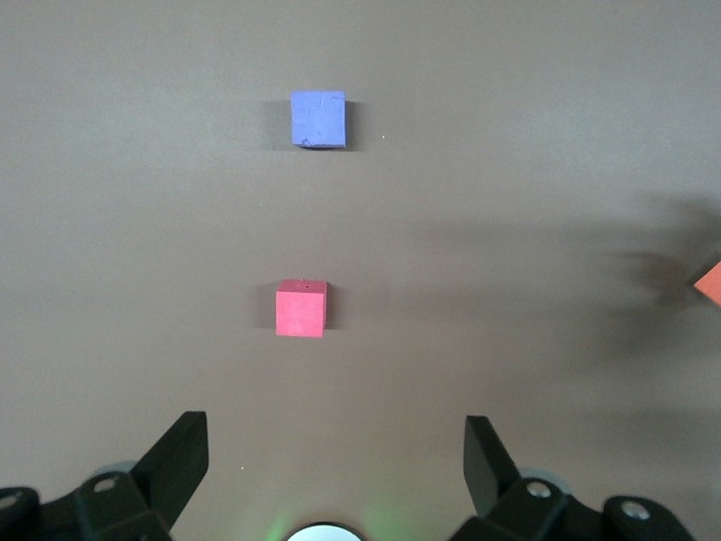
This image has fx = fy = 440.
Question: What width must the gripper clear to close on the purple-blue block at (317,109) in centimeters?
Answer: 6.0

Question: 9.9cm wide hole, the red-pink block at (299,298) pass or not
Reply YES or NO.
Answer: YES.

